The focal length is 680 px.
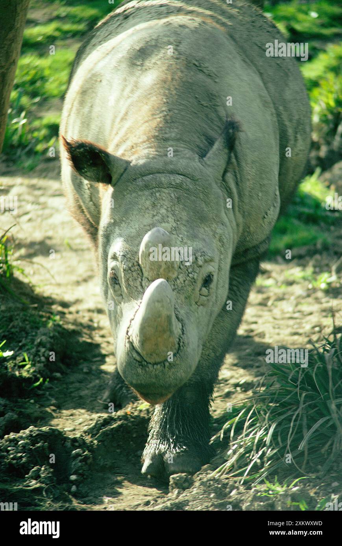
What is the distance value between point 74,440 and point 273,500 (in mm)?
1300

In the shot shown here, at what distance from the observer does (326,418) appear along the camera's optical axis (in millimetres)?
3982

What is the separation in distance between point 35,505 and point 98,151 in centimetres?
192

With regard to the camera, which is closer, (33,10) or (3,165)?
(3,165)

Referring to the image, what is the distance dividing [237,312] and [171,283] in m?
1.46

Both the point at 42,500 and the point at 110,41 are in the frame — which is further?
the point at 110,41

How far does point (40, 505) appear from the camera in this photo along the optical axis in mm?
3625

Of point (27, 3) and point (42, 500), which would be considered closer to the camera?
point (42, 500)

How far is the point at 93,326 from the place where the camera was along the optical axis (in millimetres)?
5961

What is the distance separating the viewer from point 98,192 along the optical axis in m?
4.29

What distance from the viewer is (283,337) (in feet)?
18.8

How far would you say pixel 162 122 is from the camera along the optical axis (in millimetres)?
3887

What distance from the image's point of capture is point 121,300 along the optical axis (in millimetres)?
3525

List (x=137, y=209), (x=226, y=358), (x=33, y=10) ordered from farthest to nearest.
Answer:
(x=33, y=10) → (x=226, y=358) → (x=137, y=209)

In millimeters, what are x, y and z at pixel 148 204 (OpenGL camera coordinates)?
(-113, 355, -3490)

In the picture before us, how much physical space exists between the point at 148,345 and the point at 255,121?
2013 mm

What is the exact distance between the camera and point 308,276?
22.2 ft

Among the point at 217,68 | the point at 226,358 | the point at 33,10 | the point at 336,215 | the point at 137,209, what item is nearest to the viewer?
the point at 137,209

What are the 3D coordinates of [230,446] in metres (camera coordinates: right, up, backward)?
(0.37, -1.09, -4.25)

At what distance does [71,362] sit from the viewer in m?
5.41

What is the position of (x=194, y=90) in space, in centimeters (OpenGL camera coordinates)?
(14, 111, -411)

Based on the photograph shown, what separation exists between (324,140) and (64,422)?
17.7ft

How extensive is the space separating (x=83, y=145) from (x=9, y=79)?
1436 mm
